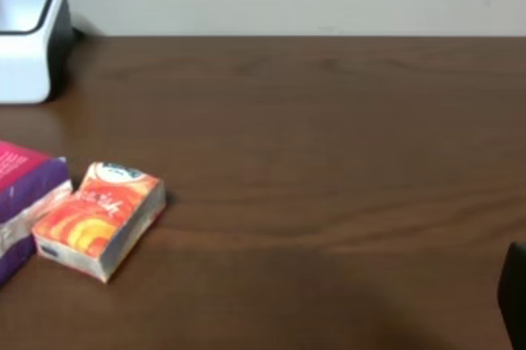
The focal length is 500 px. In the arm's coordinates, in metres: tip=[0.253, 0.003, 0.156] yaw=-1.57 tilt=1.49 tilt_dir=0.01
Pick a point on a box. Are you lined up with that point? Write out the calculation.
Box: pixel (87, 232)
Going straight down, the gripper lands: below the image
Offset right in the image ≈ -0.093 m
Offset up in the image ≈ 0.154 m
Image right, in the arm's axes = (cos(yaw), sin(yaw)) = (cos(-1.57), sin(-1.57)) = (0.001, -1.000)
Image up, in the arm's axes = (-sin(yaw), cos(yaw)) = (1.000, 0.001)
Move = offset right × image right + offset up × image up = -0.093 × (0.001, -1.000) + 0.154 × (1.000, 0.001) = (0.154, 0.093) m
Target = tip + move = (0.253, 0.003) + (0.154, 0.093) = (0.407, 0.096) m
Distance to move = √(0.154² + 0.093²) = 0.180 m
Lined up (within 0.02 m)? 0.180 ≥ 0.02, so no
